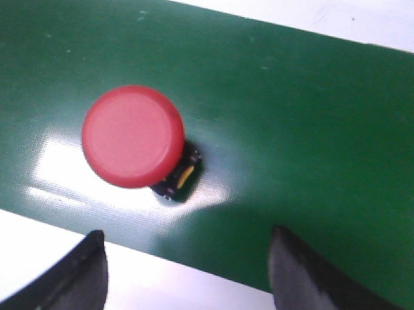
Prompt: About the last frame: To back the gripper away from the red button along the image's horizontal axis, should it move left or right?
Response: right

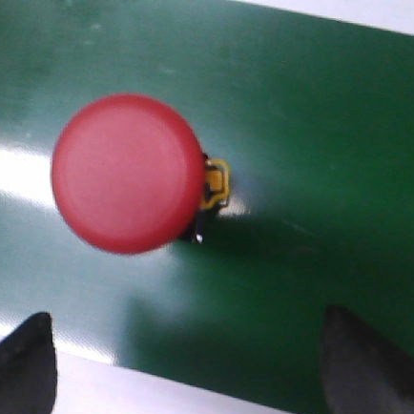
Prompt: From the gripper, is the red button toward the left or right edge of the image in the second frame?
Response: left

